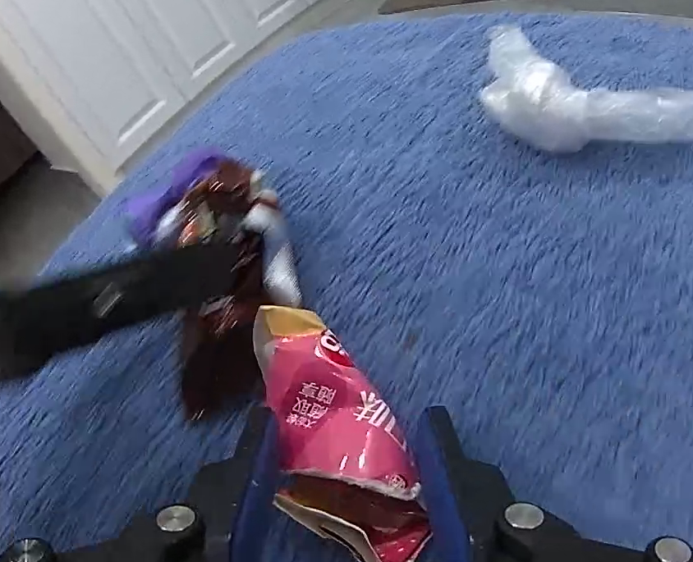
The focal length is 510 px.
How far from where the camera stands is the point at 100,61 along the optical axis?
1366 mm

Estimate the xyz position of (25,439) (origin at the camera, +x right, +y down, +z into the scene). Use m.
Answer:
(-0.162, 0.079, 0.209)

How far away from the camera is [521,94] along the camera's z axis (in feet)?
0.567

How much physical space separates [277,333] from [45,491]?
145 mm

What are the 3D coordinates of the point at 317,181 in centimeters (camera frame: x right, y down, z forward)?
(-1.4, -4.7, 23.6)

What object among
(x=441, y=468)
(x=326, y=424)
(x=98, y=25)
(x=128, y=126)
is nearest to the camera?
(x=441, y=468)

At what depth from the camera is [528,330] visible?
138 millimetres

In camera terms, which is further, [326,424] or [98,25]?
[98,25]

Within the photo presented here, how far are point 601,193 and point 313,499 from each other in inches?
5.29

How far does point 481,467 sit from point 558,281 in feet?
0.246

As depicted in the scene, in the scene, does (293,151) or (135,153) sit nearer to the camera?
(293,151)

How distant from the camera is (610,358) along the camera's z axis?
0.120 m

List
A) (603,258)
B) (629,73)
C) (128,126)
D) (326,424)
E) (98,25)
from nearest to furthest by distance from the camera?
(326,424) < (603,258) < (629,73) < (98,25) < (128,126)

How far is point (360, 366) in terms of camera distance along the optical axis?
156 millimetres

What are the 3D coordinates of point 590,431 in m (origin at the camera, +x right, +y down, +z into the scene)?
(0.061, 0.037, 0.111)

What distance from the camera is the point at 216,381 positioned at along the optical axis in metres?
0.160

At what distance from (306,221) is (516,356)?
0.381 ft

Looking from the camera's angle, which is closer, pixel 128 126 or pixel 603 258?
pixel 603 258

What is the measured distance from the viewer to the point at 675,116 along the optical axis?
0.465 ft

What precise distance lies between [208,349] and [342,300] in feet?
0.163

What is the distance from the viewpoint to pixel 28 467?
7.64 inches

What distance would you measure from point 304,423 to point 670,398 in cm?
9.2

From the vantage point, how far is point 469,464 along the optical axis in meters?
0.090
